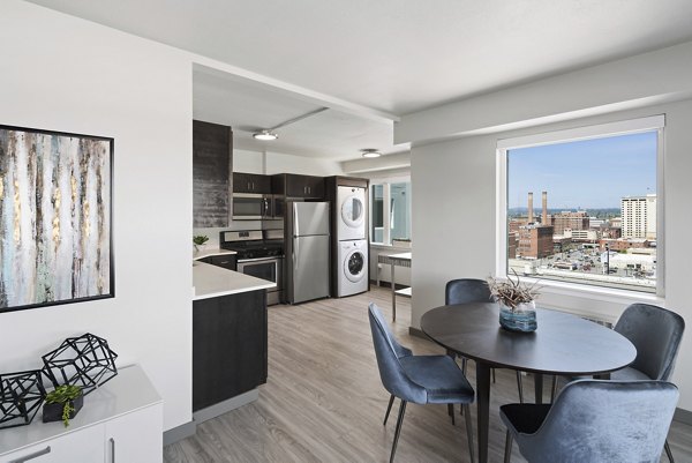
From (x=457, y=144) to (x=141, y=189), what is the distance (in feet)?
9.43

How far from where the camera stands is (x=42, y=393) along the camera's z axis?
154 centimetres

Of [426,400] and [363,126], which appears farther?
[363,126]

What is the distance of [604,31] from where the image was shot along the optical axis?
1965 millimetres

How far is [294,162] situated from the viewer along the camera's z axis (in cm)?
644

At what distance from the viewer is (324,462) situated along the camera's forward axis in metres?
1.97

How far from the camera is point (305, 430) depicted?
7.47ft

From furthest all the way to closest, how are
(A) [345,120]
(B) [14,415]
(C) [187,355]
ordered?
(A) [345,120] → (C) [187,355] → (B) [14,415]

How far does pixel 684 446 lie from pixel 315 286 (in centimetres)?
445

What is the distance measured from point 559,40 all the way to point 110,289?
9.84 feet

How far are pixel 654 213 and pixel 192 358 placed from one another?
347cm

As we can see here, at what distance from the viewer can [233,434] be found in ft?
7.34

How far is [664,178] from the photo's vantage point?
2.41m

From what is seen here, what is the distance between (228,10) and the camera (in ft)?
5.85

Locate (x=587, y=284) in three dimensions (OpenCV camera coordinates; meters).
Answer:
(2.07, 0.45, 2.93)

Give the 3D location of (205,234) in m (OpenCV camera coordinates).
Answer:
(-2.23, 0.05, 5.45)

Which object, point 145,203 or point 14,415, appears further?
point 145,203

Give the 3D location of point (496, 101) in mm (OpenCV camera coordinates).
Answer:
(1290, -1117, 2939)

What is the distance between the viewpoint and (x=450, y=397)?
184 cm

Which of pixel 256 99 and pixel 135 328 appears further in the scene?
pixel 256 99

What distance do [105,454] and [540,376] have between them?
7.97 feet

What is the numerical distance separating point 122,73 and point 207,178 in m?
0.89

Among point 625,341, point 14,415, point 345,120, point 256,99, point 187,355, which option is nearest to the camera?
point 14,415
